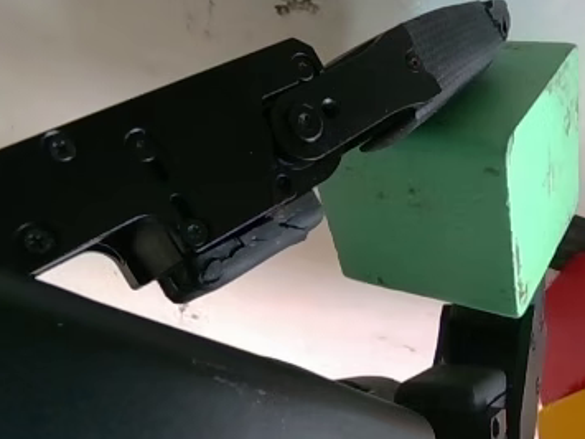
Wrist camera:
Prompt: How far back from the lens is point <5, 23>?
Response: Around 19.3 cm.

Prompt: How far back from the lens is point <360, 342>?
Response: Around 29.4 cm.

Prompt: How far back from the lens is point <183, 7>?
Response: Around 18.2 cm.

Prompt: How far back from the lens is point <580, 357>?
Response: Around 21.2 cm.

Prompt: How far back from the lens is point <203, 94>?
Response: Around 9.0 cm.

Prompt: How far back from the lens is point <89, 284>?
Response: Around 27.1 cm.

